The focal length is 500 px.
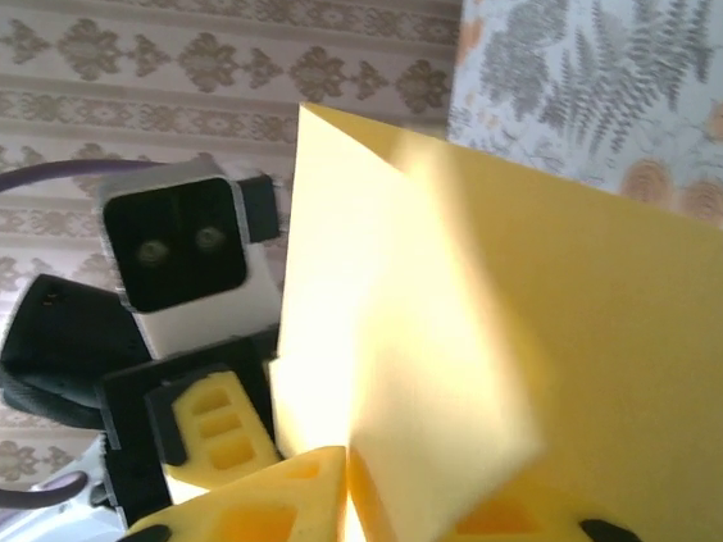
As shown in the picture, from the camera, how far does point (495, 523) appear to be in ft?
0.220

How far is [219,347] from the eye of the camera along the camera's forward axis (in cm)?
17.4

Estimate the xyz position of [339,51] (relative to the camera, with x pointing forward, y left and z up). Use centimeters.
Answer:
(62.2, 2.8, 27.2)

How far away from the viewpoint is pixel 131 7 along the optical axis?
57.2 cm

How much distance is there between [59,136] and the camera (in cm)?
59.8

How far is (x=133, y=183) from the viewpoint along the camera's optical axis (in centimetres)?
15.6

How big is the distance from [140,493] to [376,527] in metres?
0.121

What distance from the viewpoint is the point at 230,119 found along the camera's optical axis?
62.4 centimetres

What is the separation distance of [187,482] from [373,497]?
58 millimetres

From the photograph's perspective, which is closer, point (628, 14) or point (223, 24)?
point (628, 14)

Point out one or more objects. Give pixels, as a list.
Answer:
- paper plane [568, 327]

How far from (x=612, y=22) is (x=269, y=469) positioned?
1.081 feet

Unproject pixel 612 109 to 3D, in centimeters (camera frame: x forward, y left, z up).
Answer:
(29.6, -15.0, 9.6)

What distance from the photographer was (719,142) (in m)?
0.220

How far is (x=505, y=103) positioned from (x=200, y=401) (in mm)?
392

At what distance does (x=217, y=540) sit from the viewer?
0.203ft

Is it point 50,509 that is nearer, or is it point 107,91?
point 50,509

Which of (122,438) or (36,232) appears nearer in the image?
(122,438)
